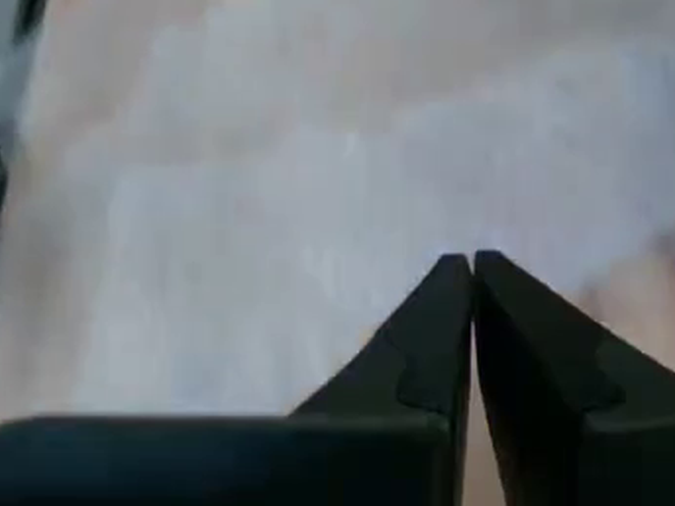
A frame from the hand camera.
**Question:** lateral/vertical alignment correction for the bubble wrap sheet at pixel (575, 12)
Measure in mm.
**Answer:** Slide 59 mm right and 24 mm up.

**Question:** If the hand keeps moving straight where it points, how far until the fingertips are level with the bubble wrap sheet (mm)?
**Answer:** 199 mm in the pointing direction.

